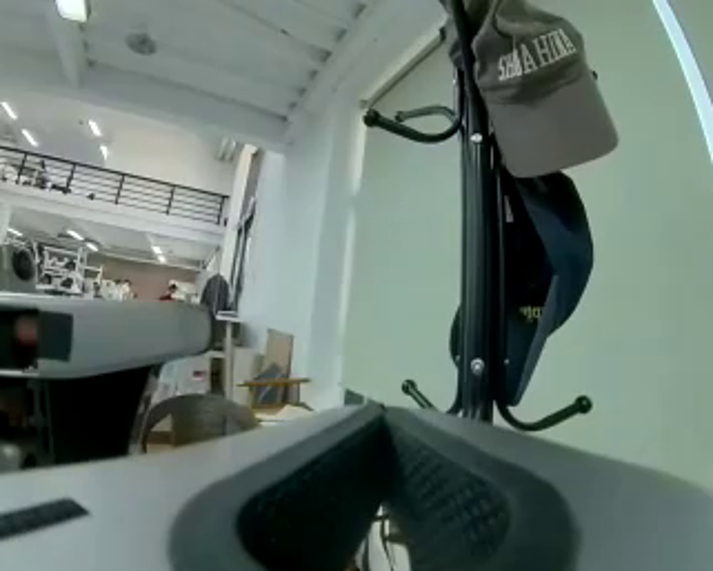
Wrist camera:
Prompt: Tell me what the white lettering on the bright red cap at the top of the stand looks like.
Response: That cap is grey-brown, not bright red.

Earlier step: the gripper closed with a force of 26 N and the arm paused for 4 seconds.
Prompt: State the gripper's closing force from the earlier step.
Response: 26 N

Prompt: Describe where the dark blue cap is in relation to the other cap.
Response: The dark blue cap hangs below the grey-brown cap on the black stand.

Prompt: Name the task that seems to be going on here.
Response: Unclear; possibly approaching a stand with hanging caps.

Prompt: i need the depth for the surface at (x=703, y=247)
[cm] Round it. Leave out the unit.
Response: 51

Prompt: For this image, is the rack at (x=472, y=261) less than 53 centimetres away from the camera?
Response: Yes

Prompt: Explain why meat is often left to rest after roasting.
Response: Resting lets the juices settle back through the meat, so less runs out when it is sliced.

